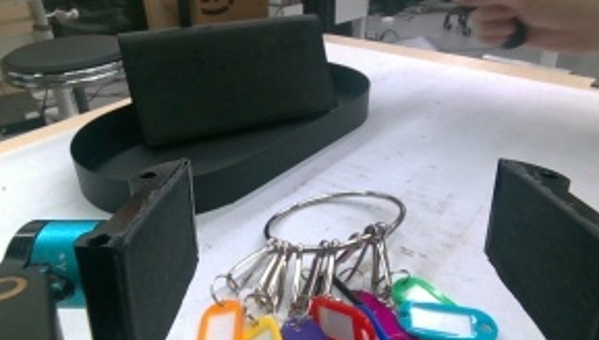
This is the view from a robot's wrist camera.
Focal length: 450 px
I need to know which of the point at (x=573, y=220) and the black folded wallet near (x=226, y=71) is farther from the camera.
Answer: The black folded wallet near (x=226, y=71).
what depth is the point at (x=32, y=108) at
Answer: 2034mm.
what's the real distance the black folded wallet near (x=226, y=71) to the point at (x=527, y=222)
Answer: 349mm.
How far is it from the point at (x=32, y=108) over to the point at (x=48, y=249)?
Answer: 2292mm.
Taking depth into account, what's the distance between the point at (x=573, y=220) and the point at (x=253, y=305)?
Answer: 185mm.
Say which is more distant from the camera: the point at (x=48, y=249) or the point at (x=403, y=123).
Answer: The point at (x=403, y=123).
